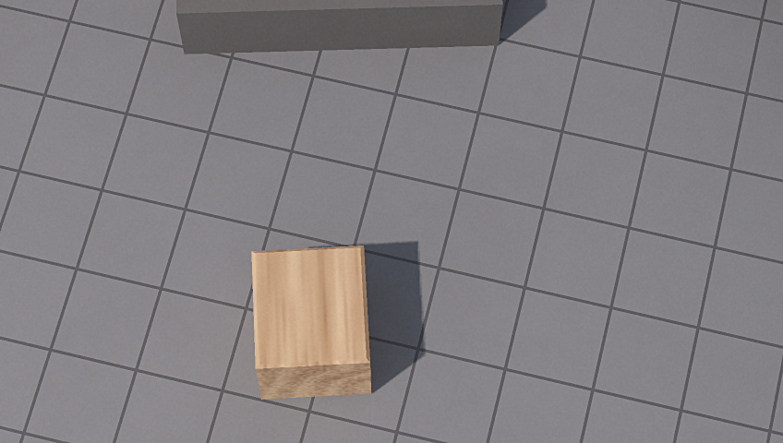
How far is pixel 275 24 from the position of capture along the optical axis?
0.690 meters

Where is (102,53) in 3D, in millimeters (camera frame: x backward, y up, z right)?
(-707, 54, -92)

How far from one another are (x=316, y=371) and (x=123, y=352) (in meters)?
0.066

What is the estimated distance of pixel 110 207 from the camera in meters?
0.688

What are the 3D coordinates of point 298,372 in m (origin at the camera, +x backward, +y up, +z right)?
(-0.641, -0.044, -0.027)

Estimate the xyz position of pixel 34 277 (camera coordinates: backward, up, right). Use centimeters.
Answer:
(-67.9, -1.7, -11.0)

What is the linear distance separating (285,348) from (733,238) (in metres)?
0.148

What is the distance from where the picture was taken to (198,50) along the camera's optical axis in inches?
27.76

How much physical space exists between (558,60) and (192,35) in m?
0.117

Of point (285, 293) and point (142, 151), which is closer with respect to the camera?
point (285, 293)

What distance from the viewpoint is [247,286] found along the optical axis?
0.678 meters

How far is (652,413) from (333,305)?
0.103 meters

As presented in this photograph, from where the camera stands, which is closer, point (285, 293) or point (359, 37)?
point (285, 293)

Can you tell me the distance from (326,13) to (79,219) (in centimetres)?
10.0

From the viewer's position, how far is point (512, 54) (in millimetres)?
707

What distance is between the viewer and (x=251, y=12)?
68.2cm

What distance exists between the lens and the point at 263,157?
694 mm

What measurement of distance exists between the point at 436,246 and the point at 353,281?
0.047m

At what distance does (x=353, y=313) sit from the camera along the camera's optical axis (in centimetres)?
64.1

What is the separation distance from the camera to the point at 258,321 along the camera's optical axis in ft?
2.099
